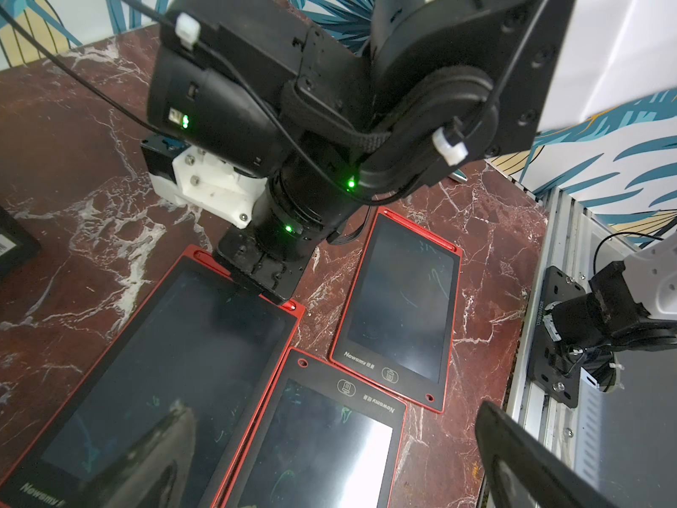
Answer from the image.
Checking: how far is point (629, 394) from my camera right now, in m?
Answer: Around 0.422 m.
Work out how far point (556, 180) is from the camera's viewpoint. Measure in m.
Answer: Around 0.601 m.
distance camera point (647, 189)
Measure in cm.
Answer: Around 53.2 cm.
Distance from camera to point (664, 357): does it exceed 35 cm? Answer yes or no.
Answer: Yes.
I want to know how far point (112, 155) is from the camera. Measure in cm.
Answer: Around 32.7 cm.
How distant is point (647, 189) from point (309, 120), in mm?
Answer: Around 710 mm.
